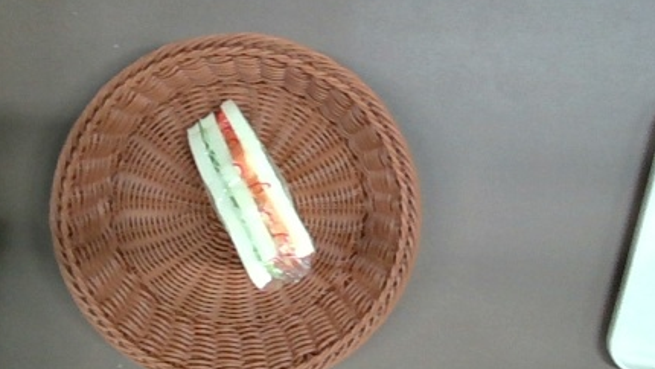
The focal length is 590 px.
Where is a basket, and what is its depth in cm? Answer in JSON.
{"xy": [137, 275], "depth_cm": 51.8}
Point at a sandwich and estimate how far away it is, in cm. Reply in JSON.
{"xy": [247, 192], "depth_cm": 42.0}
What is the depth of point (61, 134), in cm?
50.8
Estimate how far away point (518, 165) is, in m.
0.53
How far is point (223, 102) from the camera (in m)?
0.50
